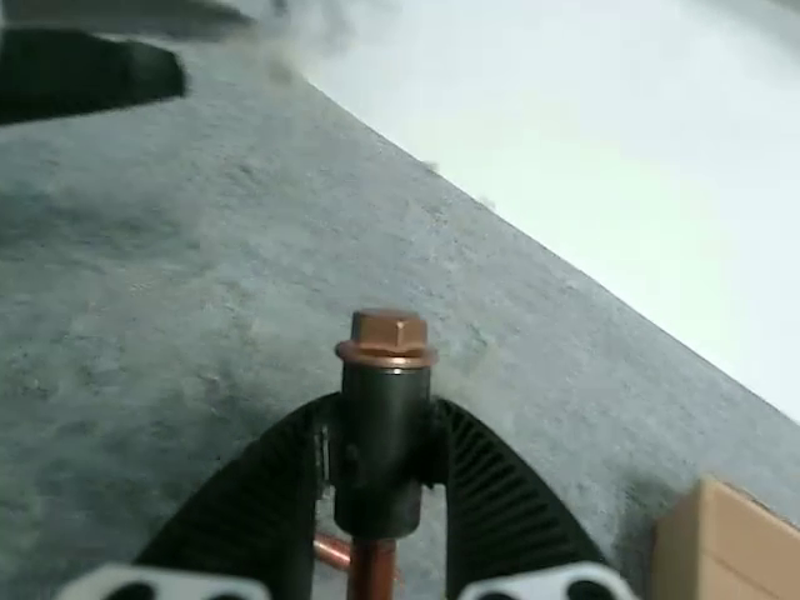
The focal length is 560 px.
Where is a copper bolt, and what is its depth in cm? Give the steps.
Pixel: (388, 338)
Edges: (385, 368), (388, 310)
Apparent size = sqrt((388 - 385)^2 + (368 - 310)^2) = 58 px
Real size: about 1.2 cm
Depth = focal length * real size / apparent size = 560 * 1.2 / 58 = 11.6 cm
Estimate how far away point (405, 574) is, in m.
0.21
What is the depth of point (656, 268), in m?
0.43
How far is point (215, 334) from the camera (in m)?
0.26
